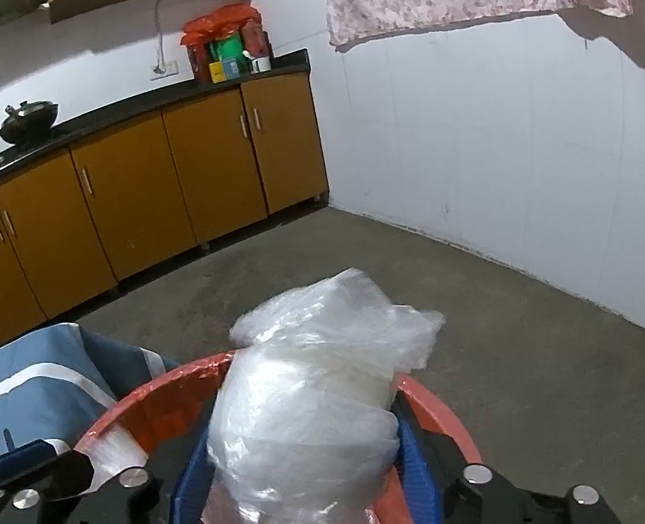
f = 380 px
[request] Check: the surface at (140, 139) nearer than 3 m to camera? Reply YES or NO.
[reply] YES.
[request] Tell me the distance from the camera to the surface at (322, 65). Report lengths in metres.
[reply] 1.64
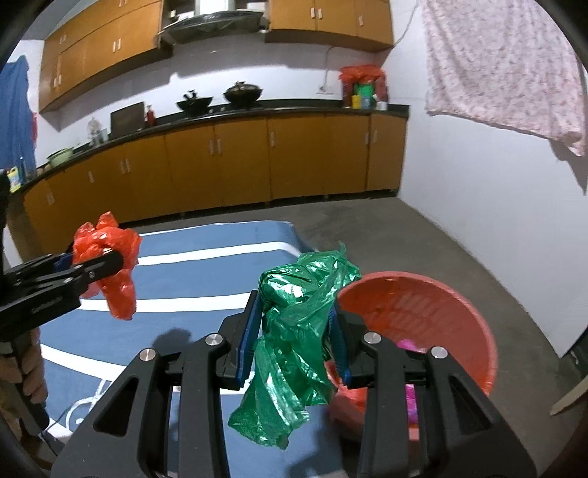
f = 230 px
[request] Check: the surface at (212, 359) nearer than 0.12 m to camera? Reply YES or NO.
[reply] YES.
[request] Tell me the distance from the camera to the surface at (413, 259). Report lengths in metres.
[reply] 1.16
